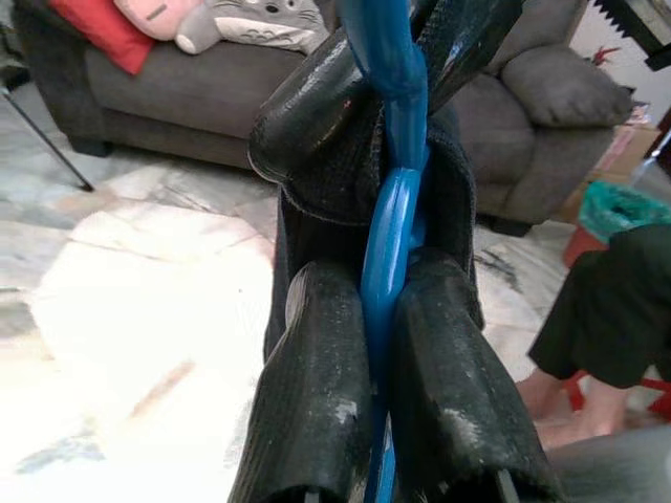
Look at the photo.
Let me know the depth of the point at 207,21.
122.7 centimetres
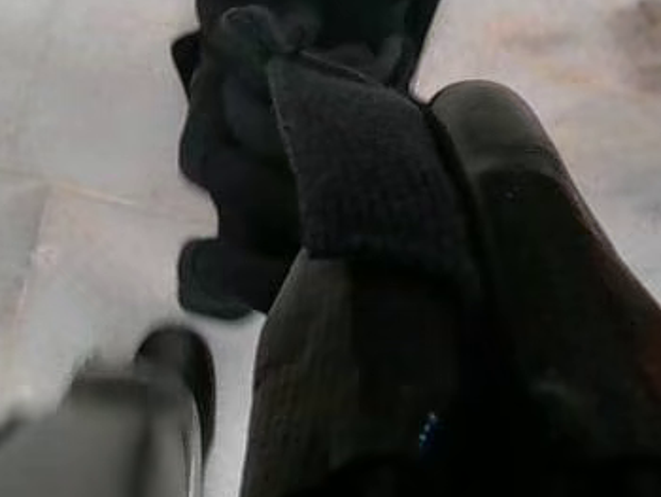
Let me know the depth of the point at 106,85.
62.6 centimetres
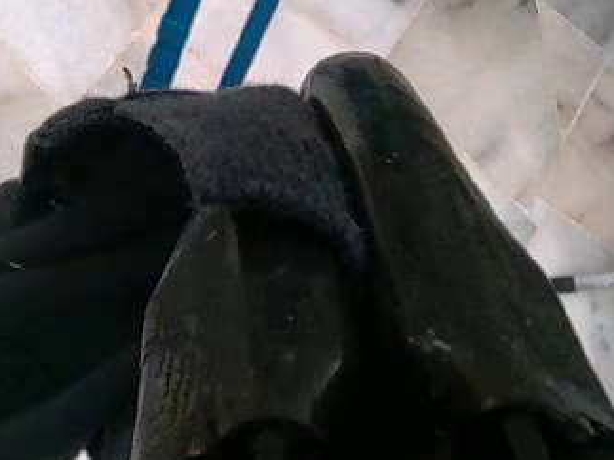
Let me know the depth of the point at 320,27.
98.0 centimetres
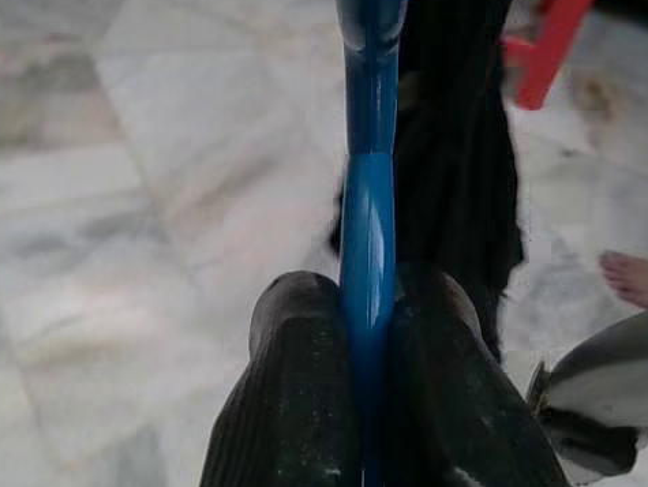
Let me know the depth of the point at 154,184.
95.2 centimetres
